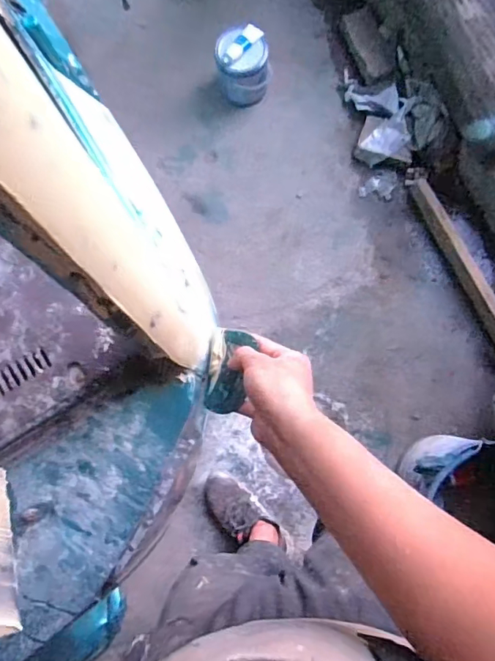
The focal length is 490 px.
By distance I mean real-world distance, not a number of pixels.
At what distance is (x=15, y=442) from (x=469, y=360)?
133.5cm

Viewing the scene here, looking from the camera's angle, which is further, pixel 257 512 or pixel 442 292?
pixel 442 292

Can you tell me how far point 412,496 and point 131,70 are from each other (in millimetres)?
1810

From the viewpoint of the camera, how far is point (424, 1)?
4.531 ft

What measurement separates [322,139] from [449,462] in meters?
1.06

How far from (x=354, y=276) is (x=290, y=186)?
1.149ft

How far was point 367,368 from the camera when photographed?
4.840 ft

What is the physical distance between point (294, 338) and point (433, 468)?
22.24 inches

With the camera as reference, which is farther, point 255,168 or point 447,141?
point 255,168

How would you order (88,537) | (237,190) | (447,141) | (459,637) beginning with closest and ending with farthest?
(459,637) < (88,537) < (447,141) < (237,190)

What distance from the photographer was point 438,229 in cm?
149.5

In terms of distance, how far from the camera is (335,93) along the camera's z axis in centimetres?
158.6

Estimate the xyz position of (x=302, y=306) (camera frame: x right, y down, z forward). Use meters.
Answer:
(0.166, -0.072, 1.501)

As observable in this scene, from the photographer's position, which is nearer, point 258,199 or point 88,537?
point 88,537

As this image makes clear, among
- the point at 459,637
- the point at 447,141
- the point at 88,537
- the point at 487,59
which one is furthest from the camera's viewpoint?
the point at 447,141

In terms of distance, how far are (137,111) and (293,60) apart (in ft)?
1.92

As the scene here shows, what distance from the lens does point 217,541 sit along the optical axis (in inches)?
54.27

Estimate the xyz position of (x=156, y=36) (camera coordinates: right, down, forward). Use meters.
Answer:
(-0.313, -1.008, 1.694)

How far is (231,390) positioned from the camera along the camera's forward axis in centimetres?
55.9

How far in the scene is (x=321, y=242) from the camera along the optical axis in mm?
1531

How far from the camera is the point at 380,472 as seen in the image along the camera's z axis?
1.339 feet

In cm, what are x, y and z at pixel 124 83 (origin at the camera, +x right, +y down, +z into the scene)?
(-44.8, -89.4, 179.3)

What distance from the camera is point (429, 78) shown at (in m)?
1.42
